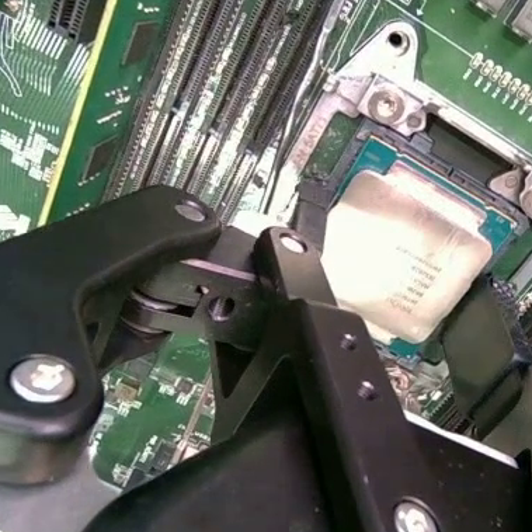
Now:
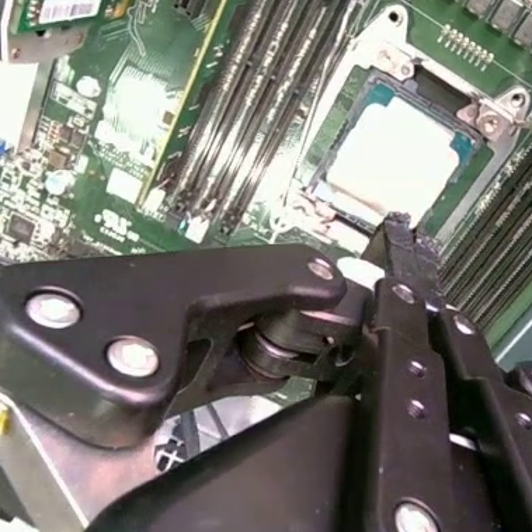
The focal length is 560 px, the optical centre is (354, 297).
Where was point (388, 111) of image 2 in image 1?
[387, 182]
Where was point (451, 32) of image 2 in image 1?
[484, 65]
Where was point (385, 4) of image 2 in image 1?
[382, 21]
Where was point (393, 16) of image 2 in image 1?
[395, 39]
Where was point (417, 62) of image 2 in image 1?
[432, 110]
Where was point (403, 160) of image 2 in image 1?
[409, 251]
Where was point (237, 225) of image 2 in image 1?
hidden
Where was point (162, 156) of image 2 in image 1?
hidden
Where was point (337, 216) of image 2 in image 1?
hidden
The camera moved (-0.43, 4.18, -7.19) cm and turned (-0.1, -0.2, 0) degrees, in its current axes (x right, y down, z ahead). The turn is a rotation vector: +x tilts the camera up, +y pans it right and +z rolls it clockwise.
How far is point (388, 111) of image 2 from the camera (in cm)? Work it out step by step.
Match in image 1: (387, 182)
Lens distortion: small
With the camera's turn undone = (387, 182) rotated by (0.1, 0.2, 0) degrees = (389, 181)
Parallax in y = 181 - 111 = 70 px
Pixels from centre = 181 - 297 = -116 px
Depth = (focal length * move down - pixels from centre * move ahead) / parallax = (560 * 4.18 - (-116) * (-7.19)) / 70 = (2340.8 - 834.04) / 70 = 1506.76 / 70 = 21.5 cm
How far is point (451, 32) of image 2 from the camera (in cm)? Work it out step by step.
Match in image 1: (484, 65)
Lens distortion: small
With the camera's turn undone = (484, 65) rotated by (0.1, 0.2, 0) degrees = (486, 64)
Parallax in x = 486 - 451 = 35 px
Pixels from centre = 486 - 354 = 132 px
Depth = (focal length * move right - pixels from centre * move ahead) / parallax = (560 * (-0.43) - 132 * (-7.19)) / 35 = (-240.8 - (-949.08)) / 35 = 708.28 / 35 = 20.2 cm
